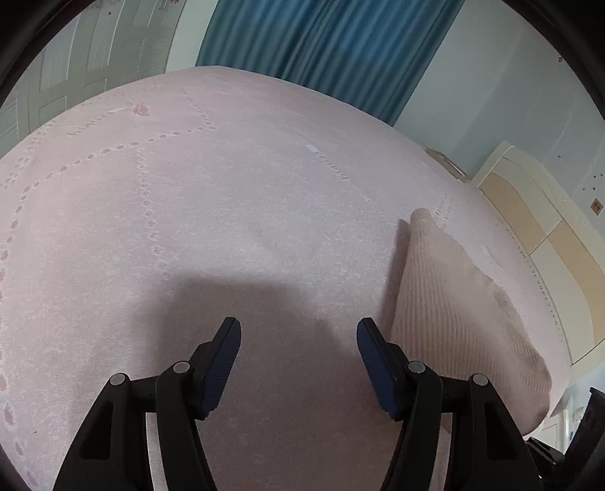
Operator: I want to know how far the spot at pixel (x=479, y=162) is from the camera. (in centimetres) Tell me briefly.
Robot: About 142.2 centimetres from the camera.
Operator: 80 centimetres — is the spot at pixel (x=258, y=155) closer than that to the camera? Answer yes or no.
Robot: Yes.
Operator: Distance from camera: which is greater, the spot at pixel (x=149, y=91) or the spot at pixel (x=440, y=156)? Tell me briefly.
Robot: The spot at pixel (x=440, y=156) is further.
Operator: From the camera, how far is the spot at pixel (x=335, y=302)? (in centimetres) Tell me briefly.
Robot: 21.5 centimetres.
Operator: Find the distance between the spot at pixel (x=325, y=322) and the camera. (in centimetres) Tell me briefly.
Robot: I'd estimate 19.6 centimetres.
